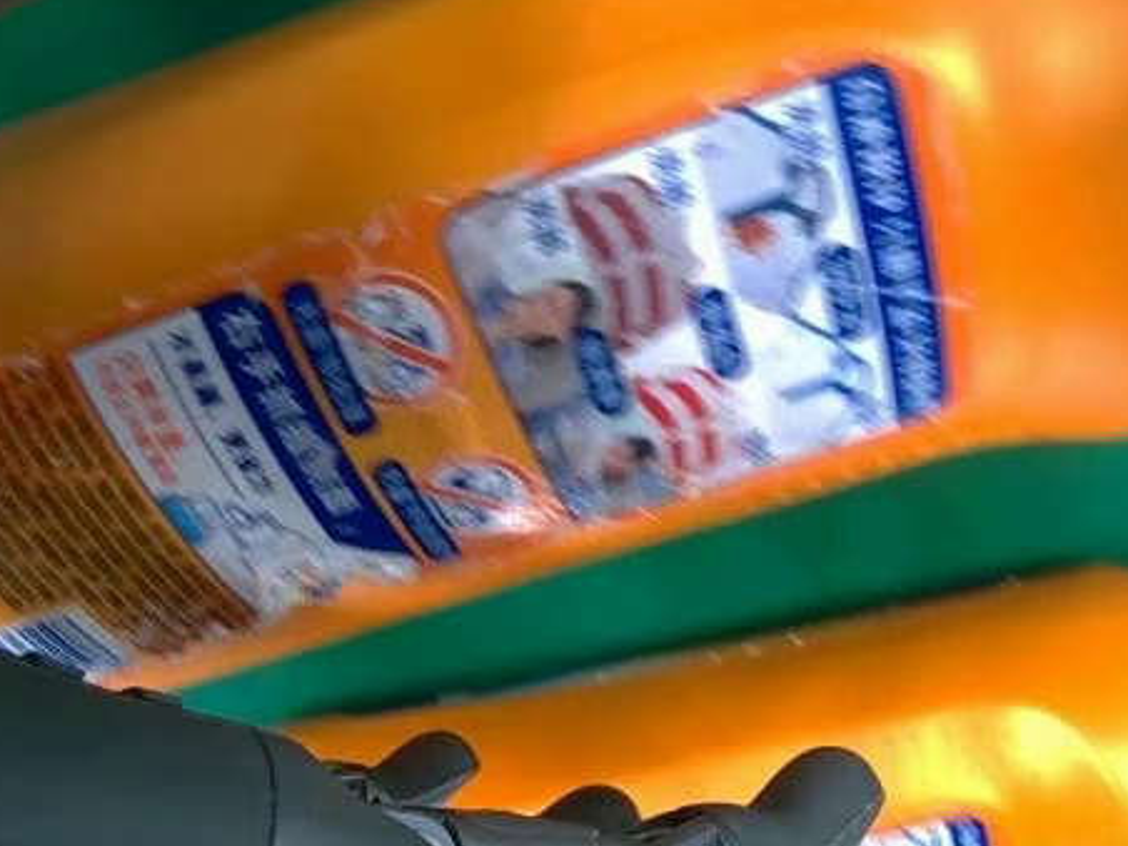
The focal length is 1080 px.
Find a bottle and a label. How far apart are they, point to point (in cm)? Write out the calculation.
Bottle: pixel (627, 240), depth ≈ 13.3 cm
Label: pixel (700, 283), depth ≈ 13.7 cm
Difference in the image plane ≈ 1.0 cm
Depth difference = 13.7 - 13.3 = 0.4 cm
Distance = sqrt(difference in the image plane^2 + depth difference^2) = sqrt(1.0^2 + 0.4^2) = 1.1 cm
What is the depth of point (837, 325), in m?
0.141
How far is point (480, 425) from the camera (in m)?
0.147
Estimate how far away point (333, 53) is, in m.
0.134
